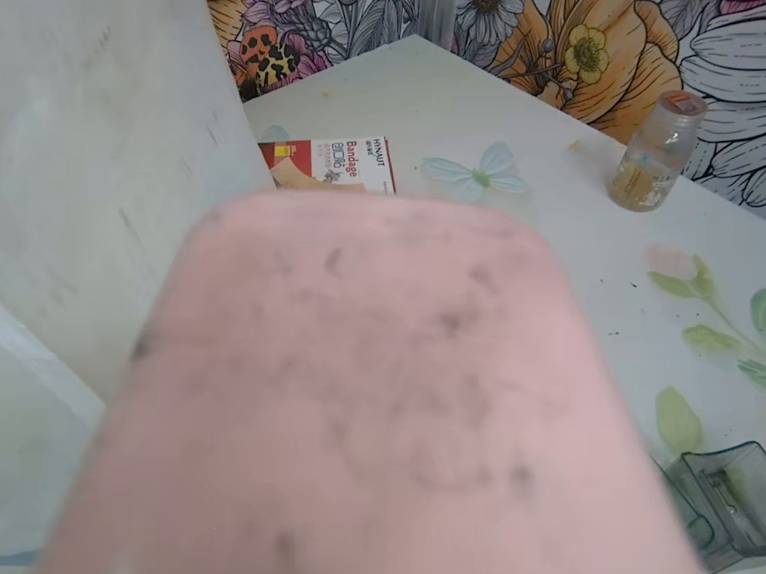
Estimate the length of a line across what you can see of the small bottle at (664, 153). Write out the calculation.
Physical size ≈ 5.3 cm
Edge pixels: (632, 137), (686, 165)
Size in the image = √((686 - 632)² + (165 - 137)²) = 61 px
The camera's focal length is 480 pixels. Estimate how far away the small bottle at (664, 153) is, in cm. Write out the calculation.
Distance = focal length × physical size / size in the image = 480 × 5.3 / 61 = 41.7 cm
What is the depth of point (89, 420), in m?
0.157
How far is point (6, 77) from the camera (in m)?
0.122
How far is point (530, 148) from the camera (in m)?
0.550
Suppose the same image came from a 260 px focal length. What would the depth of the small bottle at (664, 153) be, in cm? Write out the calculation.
Distance = focal length × physical size / size in the image = 260 × 5.3 / 61 = 22.6 cm
